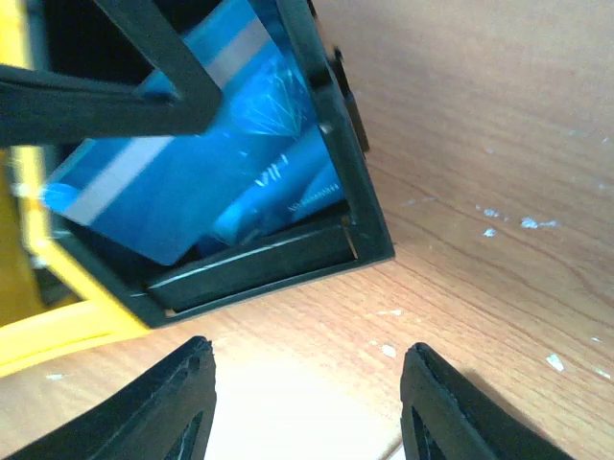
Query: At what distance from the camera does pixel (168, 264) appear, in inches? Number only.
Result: 6.5
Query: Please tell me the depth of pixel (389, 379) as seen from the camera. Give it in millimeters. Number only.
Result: 173
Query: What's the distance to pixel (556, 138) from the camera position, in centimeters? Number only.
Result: 16.7
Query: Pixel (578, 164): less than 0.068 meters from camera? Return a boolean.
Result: False
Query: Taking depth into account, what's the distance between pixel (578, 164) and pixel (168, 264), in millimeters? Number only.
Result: 186
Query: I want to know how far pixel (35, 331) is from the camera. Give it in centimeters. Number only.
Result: 18.1
